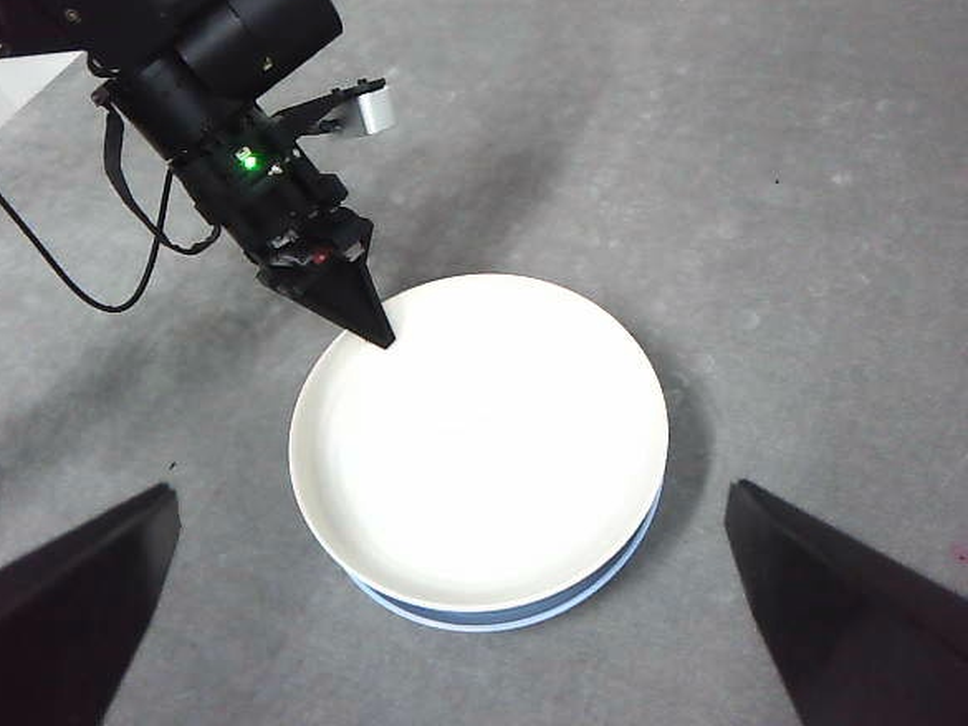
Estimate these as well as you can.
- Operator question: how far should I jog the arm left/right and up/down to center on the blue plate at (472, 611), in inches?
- Right by 0.4 inches; down by 7.3 inches
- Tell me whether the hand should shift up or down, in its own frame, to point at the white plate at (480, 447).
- Down
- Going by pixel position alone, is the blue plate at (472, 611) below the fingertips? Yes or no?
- Yes
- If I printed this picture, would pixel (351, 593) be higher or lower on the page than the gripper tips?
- Lower
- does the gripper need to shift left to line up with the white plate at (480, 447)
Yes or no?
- No
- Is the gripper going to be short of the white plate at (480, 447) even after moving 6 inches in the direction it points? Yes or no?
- Yes
